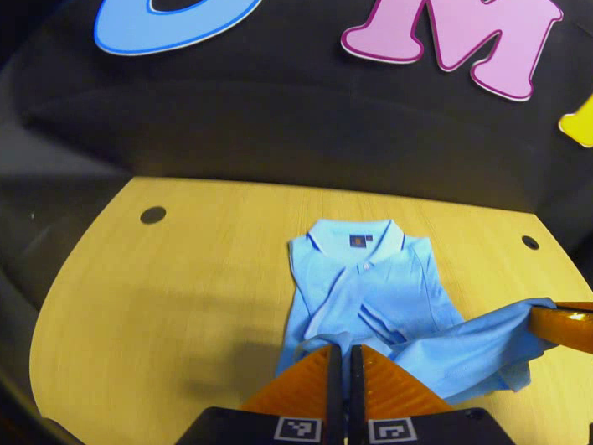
Of the wooden table seen at <166, 316> and the black cloth wall seen at <283, 131>, which lies nearer to the camera? Tell me briefly. The closer one is the wooden table.
Of pixel <331, 95> and pixel <252, 378>, which lies nearer to the camera? Tell me briefly. The closer one is pixel <252, 378>.
Of the light blue polo shirt seen at <377, 301> and pixel <157, 393>, which lies nearer to the camera? Tell me briefly. The closer one is pixel <157, 393>.
Of pixel <144, 324> and pixel <380, 112>, which lies nearer to the camera? Tell me briefly. The closer one is pixel <144, 324>.
